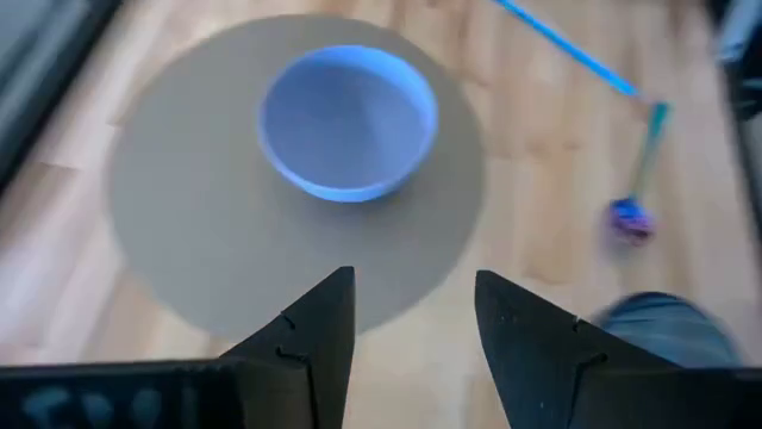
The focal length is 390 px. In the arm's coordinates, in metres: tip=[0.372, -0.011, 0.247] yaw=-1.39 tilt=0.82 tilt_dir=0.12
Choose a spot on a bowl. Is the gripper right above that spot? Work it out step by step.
Bowl: pixel (348, 109)
Where the gripper would land: (378, 370)
Offset right in the image ≈ -0.035 m
Offset up in the image ≈ 0.247 m
Image right, in the arm's axes = (cos(yaw), sin(yaw)) = (cos(-1.39), sin(-1.39)) = (0.180, -0.984)
Image up, in the arm's axes = (-sin(yaw), cos(yaw)) = (0.984, 0.180)
Move = offset right × image right + offset up × image up = -0.035 × (0.180, -0.984) + 0.247 × (0.984, 0.180) = (0.237, 0.079) m
Target = tip + move = (0.372, -0.011) + (0.237, 0.079) = (0.609, 0.068) m
Distance to move = √(0.237² + 0.079²) = 0.250 m
Lined up (within 0.02 m)? 0.250 ≥ 0.02, so no
